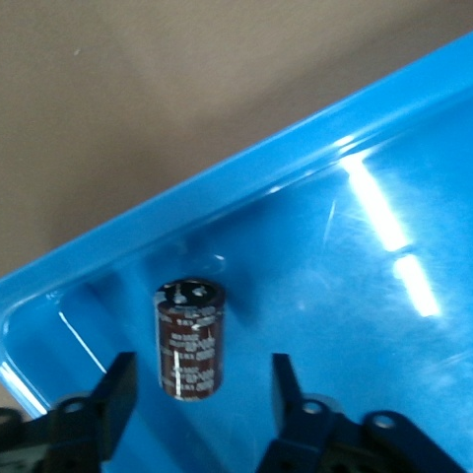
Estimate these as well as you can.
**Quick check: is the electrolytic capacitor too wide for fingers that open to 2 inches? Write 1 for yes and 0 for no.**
0

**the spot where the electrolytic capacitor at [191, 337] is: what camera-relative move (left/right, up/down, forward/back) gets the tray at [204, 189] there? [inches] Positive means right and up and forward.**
0, -2, 1

